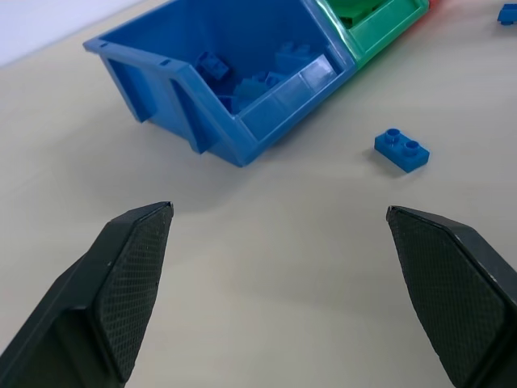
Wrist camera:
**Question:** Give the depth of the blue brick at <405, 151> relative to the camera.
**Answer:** Roughly 200 mm

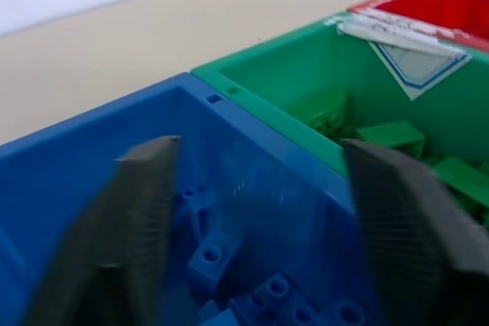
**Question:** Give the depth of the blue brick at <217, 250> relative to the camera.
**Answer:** Roughly 187 mm

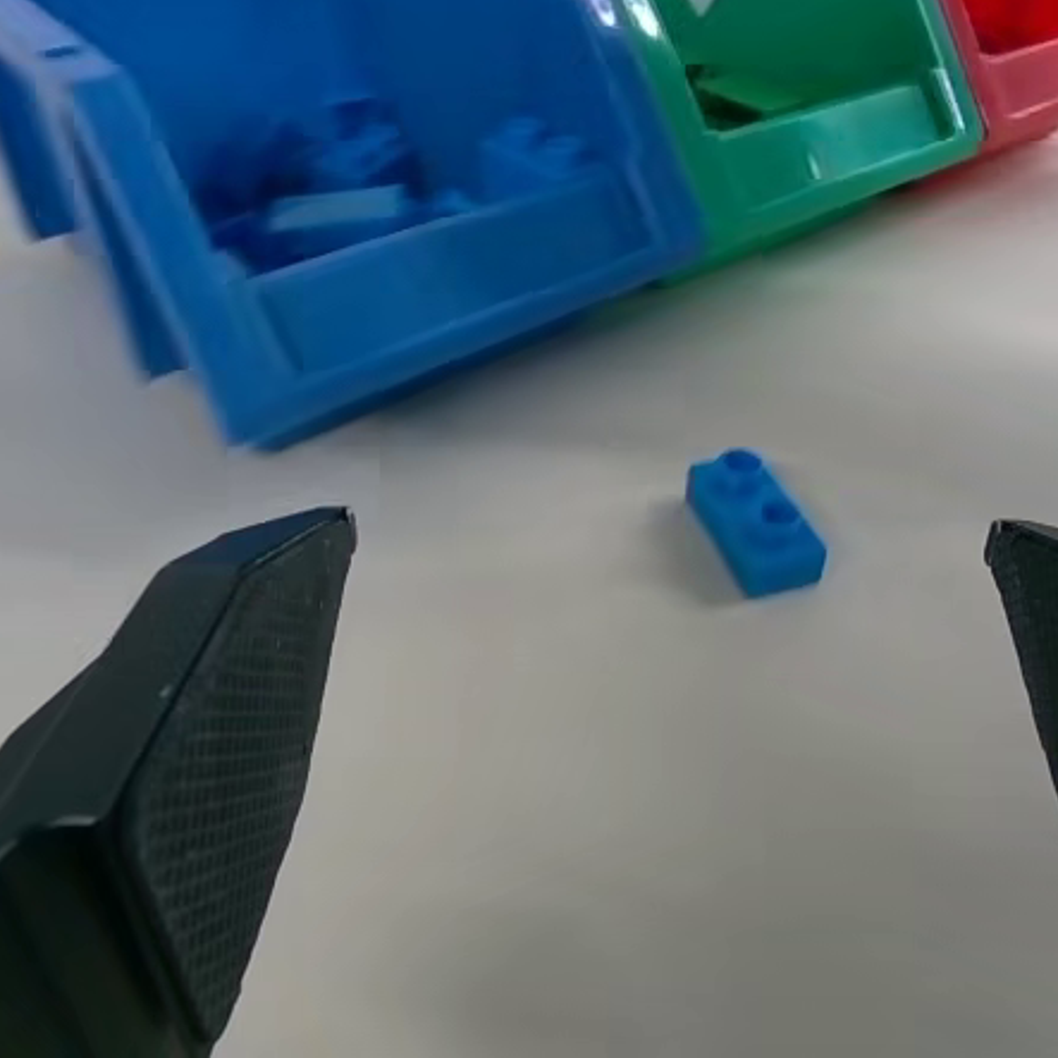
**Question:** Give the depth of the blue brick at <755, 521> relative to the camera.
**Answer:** Roughly 181 mm

